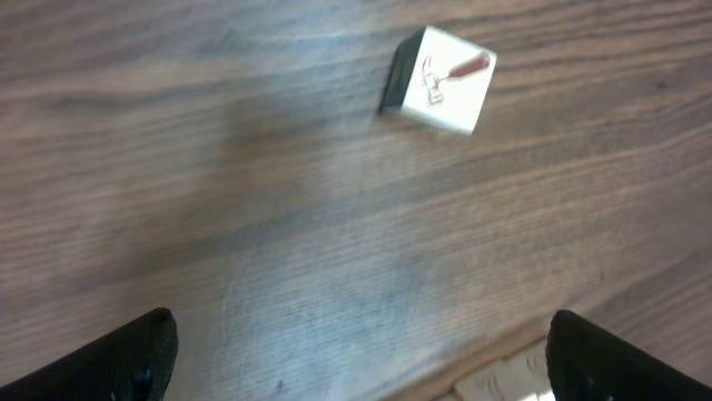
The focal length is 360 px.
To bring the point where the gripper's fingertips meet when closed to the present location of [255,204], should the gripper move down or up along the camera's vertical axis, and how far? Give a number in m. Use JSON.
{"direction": "up", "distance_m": 0.032}

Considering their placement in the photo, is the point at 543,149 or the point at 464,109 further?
the point at 543,149

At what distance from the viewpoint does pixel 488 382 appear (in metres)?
0.186

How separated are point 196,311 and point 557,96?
0.196m

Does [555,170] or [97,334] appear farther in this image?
[555,170]

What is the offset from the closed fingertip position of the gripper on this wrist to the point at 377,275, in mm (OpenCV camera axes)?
(11, 2, 78)

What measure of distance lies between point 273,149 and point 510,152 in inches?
4.40

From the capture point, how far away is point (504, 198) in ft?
0.588

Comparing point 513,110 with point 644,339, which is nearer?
point 513,110

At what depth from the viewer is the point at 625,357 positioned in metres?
0.069

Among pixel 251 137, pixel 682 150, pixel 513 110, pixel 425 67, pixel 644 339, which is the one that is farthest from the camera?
pixel 644 339

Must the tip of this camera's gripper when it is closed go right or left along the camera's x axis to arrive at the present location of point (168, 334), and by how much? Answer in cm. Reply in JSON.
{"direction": "left", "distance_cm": 4.7}

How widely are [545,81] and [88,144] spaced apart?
0.199 meters

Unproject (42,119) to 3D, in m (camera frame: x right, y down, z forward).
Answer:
(-0.117, -0.030, 0.133)

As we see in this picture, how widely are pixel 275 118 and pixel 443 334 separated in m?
0.135

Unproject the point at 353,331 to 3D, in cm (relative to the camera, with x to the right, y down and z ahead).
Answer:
(-0.2, 6.3, 17.6)

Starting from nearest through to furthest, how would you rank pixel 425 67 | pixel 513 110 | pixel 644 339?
pixel 425 67 → pixel 513 110 → pixel 644 339

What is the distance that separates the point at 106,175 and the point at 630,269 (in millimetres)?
267

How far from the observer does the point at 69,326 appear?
0.149 meters

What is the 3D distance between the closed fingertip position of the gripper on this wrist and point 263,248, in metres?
0.077

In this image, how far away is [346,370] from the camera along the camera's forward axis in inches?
7.08

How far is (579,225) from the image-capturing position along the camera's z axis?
19.1 cm

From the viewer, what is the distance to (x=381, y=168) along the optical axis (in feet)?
0.535

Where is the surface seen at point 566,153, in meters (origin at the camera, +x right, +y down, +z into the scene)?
(0.106, -0.024, 0.181)

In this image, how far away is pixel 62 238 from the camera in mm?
142

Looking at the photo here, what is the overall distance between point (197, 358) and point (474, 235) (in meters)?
0.143

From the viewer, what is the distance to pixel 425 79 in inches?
5.09
